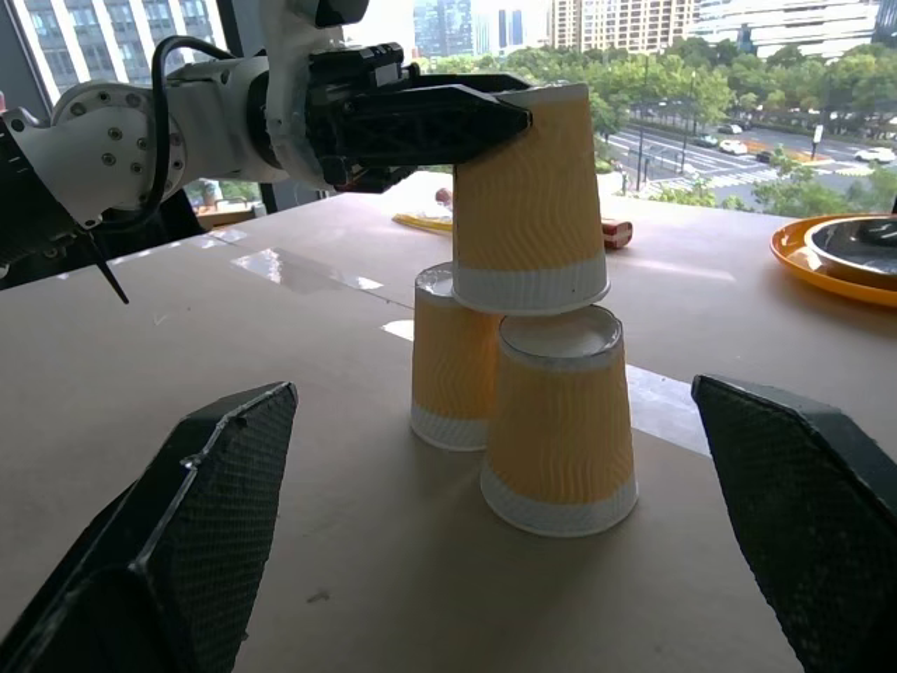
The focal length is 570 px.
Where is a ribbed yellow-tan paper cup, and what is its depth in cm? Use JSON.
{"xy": [558, 476], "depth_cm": 23.6}
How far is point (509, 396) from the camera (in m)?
0.240
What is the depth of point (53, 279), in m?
0.636
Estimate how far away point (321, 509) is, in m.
0.269
